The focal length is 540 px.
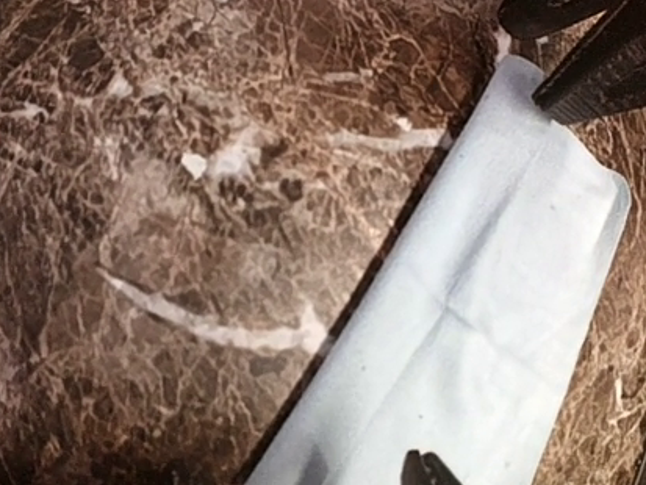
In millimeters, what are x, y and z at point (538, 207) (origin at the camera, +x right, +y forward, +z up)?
(63, 149, 9)

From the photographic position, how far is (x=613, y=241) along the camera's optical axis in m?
0.16

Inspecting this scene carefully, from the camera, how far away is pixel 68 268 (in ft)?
0.34

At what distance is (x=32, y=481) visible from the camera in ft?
0.31

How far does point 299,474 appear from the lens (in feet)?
0.38

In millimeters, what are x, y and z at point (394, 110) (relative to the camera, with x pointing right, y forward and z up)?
(19, 135, 34)

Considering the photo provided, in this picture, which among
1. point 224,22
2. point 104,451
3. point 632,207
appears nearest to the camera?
point 104,451

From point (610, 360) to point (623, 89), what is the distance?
86 mm

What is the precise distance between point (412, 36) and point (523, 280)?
75 millimetres

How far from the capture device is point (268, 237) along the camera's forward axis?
0.391ft

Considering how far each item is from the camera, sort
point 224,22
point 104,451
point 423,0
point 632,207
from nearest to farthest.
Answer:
1. point 104,451
2. point 224,22
3. point 423,0
4. point 632,207

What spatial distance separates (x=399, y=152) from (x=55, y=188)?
83 millimetres

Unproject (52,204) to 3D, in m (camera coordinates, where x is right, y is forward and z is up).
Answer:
(-0.056, 0.102, 0.007)

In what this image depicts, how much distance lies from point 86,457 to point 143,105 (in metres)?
0.08

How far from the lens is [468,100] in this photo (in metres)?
0.14

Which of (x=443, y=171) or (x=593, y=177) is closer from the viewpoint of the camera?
(x=443, y=171)

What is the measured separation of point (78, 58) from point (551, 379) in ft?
0.49

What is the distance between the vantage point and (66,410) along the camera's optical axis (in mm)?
99

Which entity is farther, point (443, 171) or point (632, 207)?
point (632, 207)

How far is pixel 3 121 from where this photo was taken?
0.10 metres

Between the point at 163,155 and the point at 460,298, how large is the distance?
0.265 feet

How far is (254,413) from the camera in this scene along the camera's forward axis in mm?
113

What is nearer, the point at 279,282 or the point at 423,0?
the point at 279,282
